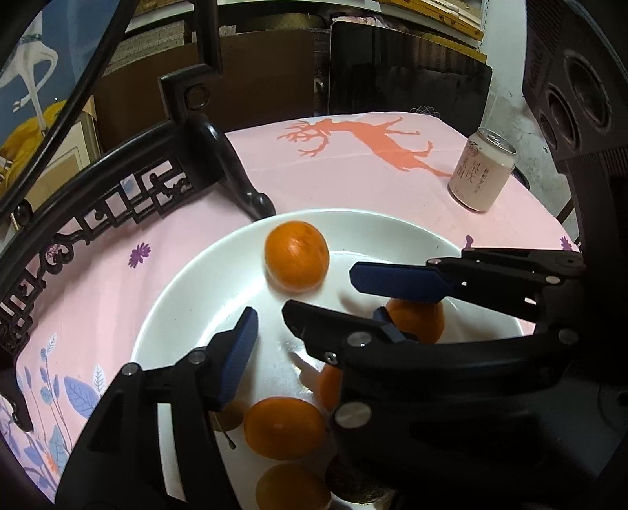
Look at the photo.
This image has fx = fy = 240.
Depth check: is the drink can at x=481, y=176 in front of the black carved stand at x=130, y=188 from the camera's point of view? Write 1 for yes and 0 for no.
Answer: 0
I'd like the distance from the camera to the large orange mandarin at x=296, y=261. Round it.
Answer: About 14 cm.
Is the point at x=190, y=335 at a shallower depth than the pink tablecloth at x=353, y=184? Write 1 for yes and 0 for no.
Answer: 1
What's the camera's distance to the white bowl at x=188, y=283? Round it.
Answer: About 13 cm.
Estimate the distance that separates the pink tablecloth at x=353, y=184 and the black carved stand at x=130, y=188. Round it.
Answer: About 22 cm.
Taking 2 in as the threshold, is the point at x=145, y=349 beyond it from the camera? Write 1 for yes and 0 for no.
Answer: 1
